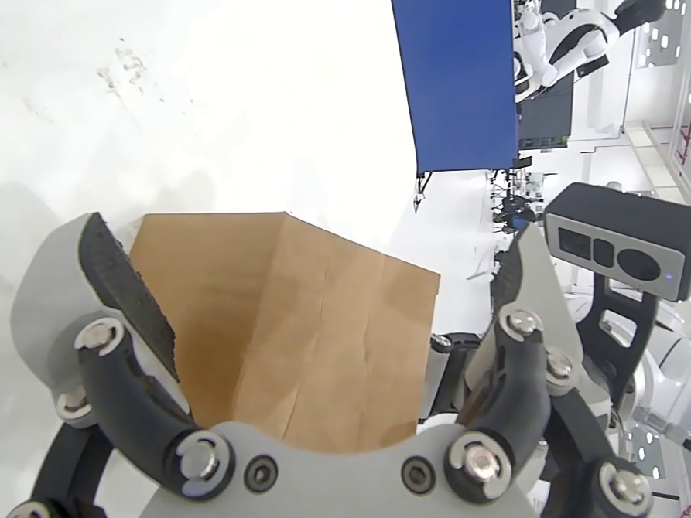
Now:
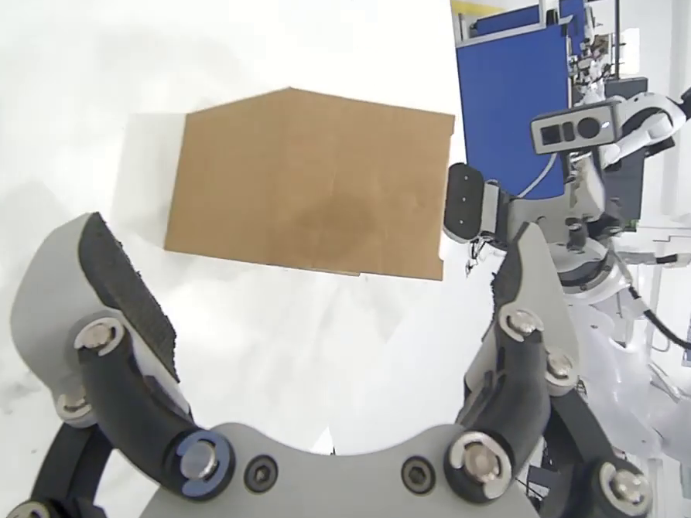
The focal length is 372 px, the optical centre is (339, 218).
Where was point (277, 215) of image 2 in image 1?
moved
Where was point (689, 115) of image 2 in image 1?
[622, 30]
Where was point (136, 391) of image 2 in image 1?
on the gripper
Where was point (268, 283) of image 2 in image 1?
hidden
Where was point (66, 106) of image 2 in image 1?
out of view
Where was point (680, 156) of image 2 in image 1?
[605, 71]
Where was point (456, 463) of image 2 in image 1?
on the gripper
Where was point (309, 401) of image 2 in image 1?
hidden
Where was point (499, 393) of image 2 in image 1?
on the gripper
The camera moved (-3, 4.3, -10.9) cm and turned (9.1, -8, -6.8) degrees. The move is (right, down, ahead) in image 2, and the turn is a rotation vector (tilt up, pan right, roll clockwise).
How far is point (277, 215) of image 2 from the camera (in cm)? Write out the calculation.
Match in image 1: it moved, so can't triangulate
Depth: about 16.6 cm
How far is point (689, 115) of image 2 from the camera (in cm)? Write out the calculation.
Match in image 1: (622, 30)
Lens distortion: too large to triangulate
Depth: about 189.6 cm
